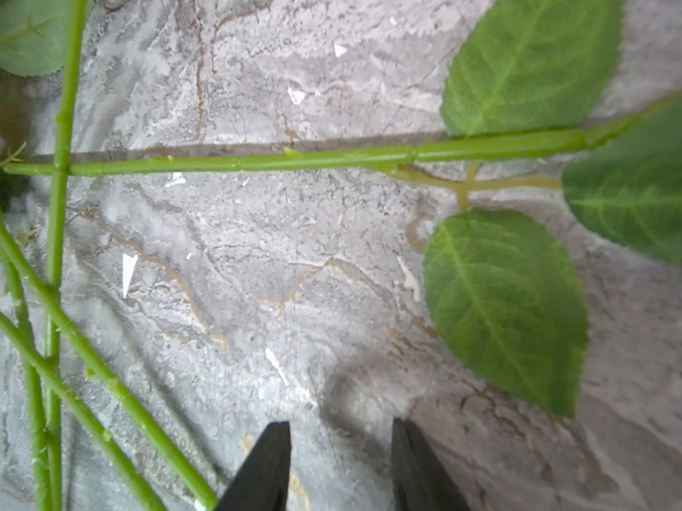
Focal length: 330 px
From the camera's point of view, is the point at (156, 443) or the point at (378, 212) farther away? point at (156, 443)
If I drew a straight line from the point at (17, 336) to the point at (64, 456), how long would it be (inches)? 2.5
distance from camera to the point at (17, 336) (inches)? 6.2
